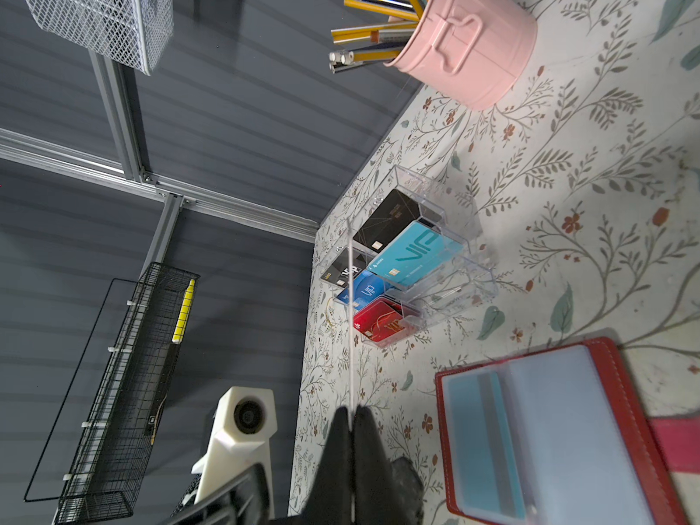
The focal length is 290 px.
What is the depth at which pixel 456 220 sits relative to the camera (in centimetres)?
31.5

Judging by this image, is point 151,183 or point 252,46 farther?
point 151,183

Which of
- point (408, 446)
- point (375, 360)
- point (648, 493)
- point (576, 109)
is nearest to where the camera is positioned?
point (648, 493)

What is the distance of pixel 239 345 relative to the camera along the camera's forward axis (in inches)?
28.43

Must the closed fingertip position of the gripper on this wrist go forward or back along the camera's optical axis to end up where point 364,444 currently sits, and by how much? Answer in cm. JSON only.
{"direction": "back", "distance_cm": 1.8}

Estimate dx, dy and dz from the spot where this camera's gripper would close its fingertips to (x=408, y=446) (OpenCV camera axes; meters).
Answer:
(0.063, 0.137, 0.226)

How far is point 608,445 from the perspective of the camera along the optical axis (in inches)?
6.30

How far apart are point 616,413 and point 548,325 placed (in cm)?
6.1

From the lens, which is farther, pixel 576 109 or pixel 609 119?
pixel 576 109

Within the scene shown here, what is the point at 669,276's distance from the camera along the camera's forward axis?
0.512 feet

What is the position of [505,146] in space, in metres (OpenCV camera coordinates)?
(0.148, -0.104, 0.277)

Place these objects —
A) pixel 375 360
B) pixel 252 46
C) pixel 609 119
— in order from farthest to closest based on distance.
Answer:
pixel 252 46
pixel 375 360
pixel 609 119

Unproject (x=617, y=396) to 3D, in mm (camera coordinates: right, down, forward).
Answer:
(147, 68, 160)

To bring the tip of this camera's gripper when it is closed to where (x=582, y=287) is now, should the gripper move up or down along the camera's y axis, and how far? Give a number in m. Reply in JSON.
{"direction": "up", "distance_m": 0.033}

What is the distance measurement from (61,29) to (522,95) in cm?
49.2

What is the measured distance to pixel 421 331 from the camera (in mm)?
339

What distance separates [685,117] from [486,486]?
25.4cm

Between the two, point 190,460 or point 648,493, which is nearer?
point 648,493

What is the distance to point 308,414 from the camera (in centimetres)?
61.0

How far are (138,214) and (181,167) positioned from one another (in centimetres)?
14.6

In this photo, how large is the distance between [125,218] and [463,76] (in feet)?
2.491

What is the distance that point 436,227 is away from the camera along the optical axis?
25.8cm

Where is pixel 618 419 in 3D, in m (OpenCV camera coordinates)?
(0.145, 0.079, 0.158)

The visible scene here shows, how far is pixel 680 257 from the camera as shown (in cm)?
15.4

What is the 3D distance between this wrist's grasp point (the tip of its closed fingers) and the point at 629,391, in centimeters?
16.4

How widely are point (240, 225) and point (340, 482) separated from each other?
822 mm

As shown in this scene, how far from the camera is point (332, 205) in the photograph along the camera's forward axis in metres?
0.819
